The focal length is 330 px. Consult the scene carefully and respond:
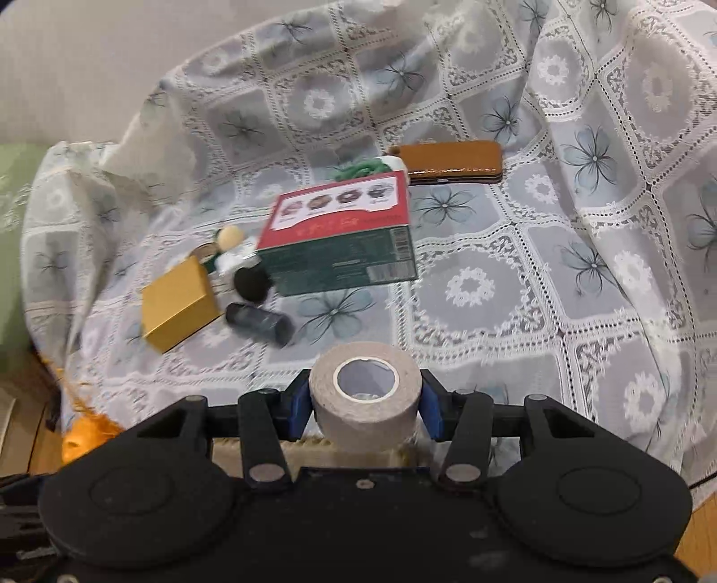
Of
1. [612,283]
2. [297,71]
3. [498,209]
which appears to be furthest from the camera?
[297,71]

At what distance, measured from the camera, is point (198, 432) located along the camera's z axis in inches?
2.74

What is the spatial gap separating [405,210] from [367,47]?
274 mm

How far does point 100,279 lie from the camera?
414 mm

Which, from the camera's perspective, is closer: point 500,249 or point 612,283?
point 612,283

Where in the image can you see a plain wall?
[90, 67]

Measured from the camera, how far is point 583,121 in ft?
0.889

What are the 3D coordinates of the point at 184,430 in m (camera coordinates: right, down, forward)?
(-0.045, 0.034, 0.069)

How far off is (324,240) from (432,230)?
0.123 m

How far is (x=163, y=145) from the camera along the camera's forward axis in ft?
1.415

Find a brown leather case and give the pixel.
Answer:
[447,160]

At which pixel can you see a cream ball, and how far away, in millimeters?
(228,236), 376 millimeters

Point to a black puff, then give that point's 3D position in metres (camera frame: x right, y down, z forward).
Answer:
[251, 282], at (-0.113, -0.012, 0.313)

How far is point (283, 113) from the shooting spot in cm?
40.9

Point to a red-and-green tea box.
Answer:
(341, 241)

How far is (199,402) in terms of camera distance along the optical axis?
8.4 cm

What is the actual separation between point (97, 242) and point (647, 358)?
2.308 feet

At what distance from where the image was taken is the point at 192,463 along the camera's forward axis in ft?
0.175

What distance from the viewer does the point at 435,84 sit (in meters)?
0.376

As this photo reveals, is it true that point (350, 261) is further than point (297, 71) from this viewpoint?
No

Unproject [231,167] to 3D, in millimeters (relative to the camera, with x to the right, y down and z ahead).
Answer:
(-219, -206, 482)

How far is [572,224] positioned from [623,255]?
77 millimetres

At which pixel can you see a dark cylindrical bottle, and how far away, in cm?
[257,318], 27.5 cm
